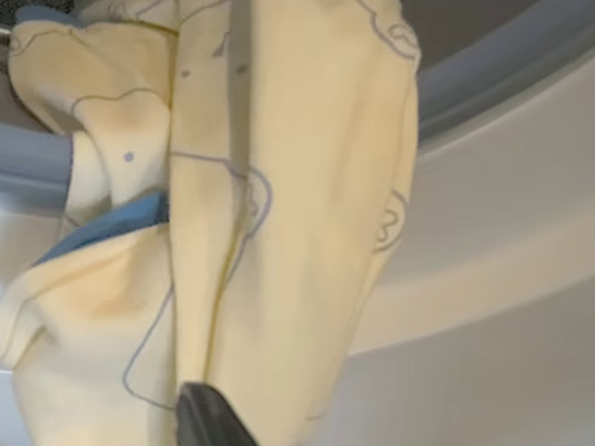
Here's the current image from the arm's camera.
how far away is point column 512, row 286 from the camera in this shot
A: 0.82 m
B: 0.51 m
C: 0.19 m
D: 0.31 m
D
how far away is point column 577, row 434 from the camera in this shot
A: 0.87 m
B: 0.41 m
B
how far away is point column 189, row 23 from the camera in this shot
A: 0.25 m
B: 1.25 m
C: 0.43 m
D: 0.73 m
A
how far away is point column 379, row 431 from the camera in this shot
A: 0.38 m
B: 0.78 m
A
how far away is point column 583, row 293 from the camera in this shot
A: 0.32 m
B: 0.16 m
A
how far away is point column 222, row 8 from the camera in this shot
A: 0.24 m
B: 0.42 m
A
Camera distance of point column 505, row 321?
A: 0.68 m
B: 0.32 m
B
